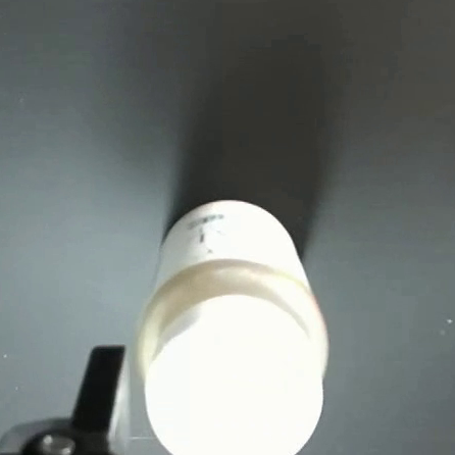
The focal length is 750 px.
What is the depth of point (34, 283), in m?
0.278
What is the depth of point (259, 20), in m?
0.247
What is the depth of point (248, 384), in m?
0.169
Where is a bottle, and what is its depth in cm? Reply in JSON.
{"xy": [235, 386], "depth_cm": 17.0}
